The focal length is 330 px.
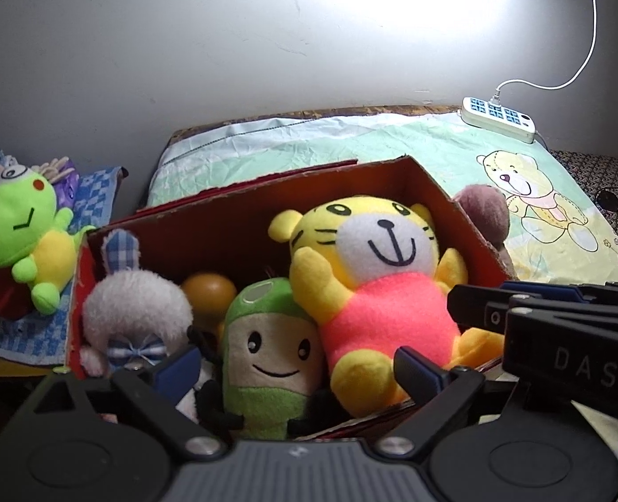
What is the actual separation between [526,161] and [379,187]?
1.421 ft

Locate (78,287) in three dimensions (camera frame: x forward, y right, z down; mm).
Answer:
(192, -164, 24)

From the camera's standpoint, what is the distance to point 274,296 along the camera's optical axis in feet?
0.689

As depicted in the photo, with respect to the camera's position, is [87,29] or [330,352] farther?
[87,29]

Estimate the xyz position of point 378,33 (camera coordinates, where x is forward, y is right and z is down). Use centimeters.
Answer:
(53.8, 13.7, -43.3)

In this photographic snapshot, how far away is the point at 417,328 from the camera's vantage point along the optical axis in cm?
18.4

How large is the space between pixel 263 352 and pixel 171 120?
575mm

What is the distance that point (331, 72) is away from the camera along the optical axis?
591 mm

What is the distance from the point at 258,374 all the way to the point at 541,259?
389 millimetres

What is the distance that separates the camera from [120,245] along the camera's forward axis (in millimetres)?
226

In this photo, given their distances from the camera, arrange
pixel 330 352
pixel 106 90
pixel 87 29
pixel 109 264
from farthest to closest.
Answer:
1. pixel 106 90
2. pixel 87 29
3. pixel 109 264
4. pixel 330 352

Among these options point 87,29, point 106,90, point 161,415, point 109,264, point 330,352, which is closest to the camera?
point 161,415

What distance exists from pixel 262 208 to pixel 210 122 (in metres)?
0.451

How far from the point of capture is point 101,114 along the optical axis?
0.536m

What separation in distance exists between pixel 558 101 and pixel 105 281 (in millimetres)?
1107

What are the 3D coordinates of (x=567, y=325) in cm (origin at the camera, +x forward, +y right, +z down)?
(5.9, 6.2, 1.7)

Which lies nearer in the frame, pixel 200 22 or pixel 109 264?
pixel 109 264

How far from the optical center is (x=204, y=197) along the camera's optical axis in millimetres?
246

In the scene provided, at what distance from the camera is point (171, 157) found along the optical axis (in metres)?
0.528

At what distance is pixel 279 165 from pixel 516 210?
0.374 meters

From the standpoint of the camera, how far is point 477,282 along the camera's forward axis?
222 millimetres

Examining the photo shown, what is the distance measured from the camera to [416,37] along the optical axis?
21.69 inches
